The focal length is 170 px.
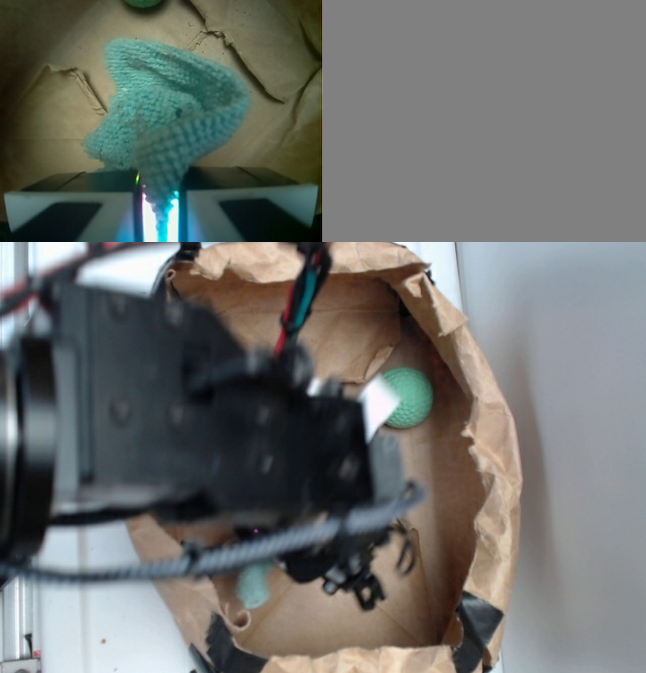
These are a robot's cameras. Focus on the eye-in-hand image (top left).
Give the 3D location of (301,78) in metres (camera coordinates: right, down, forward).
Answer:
(0.110, -0.033, 0.114)

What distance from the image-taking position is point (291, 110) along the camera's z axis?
0.12 m

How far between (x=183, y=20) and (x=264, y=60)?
6.7cm

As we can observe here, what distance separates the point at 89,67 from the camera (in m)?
0.13

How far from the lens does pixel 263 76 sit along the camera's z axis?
117 mm

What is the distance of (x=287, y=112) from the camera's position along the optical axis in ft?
0.39

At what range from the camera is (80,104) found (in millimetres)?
126

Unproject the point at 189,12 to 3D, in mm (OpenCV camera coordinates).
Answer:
(27, -82, 120)

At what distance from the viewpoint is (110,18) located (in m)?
0.12

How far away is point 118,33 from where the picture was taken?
12.4cm

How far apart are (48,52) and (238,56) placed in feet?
0.47

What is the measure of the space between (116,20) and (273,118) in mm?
140

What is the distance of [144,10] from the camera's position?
0.400ft

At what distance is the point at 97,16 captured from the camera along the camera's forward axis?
0.12m

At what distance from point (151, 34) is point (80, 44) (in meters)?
0.06

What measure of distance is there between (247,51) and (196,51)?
3.6 cm

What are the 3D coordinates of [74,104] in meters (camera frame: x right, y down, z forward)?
(-0.060, -0.015, 0.126)

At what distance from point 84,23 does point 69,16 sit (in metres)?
0.01
